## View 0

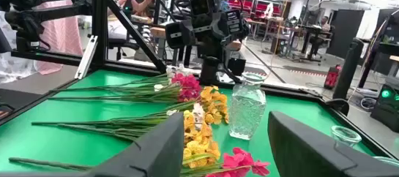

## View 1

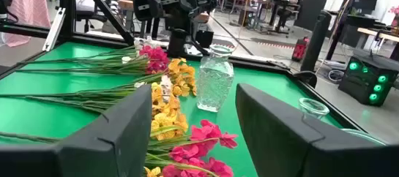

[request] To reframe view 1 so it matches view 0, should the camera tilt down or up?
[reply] up
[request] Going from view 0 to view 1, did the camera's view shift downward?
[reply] yes
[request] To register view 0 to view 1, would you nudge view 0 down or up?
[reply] up
